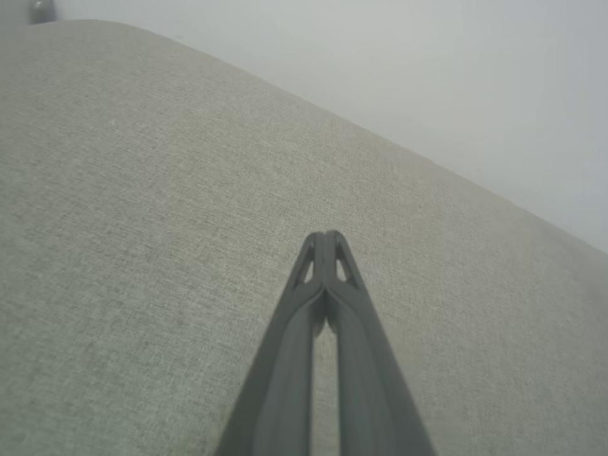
### Given the spot at pixel (560, 53) and the spot at pixel (386, 169), return the one closer to the camera.
Options: the spot at pixel (560, 53) | the spot at pixel (386, 169)
the spot at pixel (386, 169)

### From where the camera is, is the spot at pixel (459, 85) the more distant one compared to the spot at pixel (140, 239)?
Options: No | Yes
Yes

### Where along the depth axis is the spot at pixel (40, 113), counting from the camera?
Options: 4.6 inches | 6.6 inches | 3.2 inches | 9.6 inches
9.6 inches

### The spot at pixel (386, 169) is how far from the spot at pixel (459, 85)?
Options: 13.1 inches | 8.2 inches
13.1 inches

### What's the length of the vector from the spot at pixel (263, 299) to the spot at pixel (40, 113)?
Options: 8.7 inches | 36.3 inches | 4.3 inches | 17.8 inches
8.7 inches

